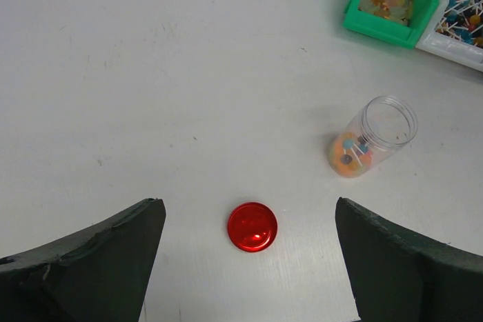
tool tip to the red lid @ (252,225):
247 mm
